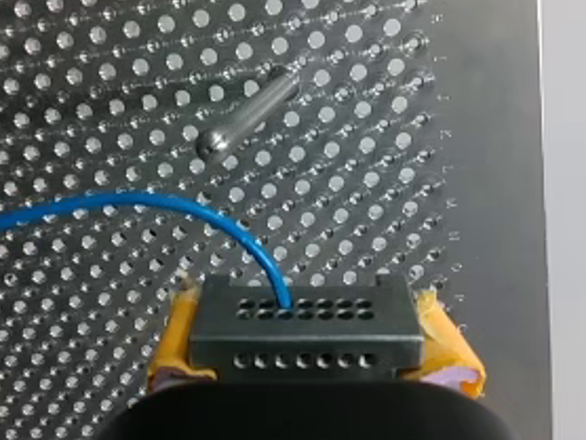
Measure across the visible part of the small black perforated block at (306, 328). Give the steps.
True size ≈ 4.0 cm
Endpoints: (192, 328), (418, 328)
Apparent size = 418 − 192 = 226 px
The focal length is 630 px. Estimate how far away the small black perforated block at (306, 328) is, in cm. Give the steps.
Distance = focal length × true size / apparent size = 630 × 4.0 / 226 = 11.2 cm
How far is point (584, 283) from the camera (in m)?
0.366
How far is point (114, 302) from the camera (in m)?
0.411
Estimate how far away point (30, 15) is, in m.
0.356
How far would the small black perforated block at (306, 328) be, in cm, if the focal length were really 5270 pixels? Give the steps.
Distance = focal length × true size / apparent size = 5270 × 4.0 / 226 = 93.3 cm
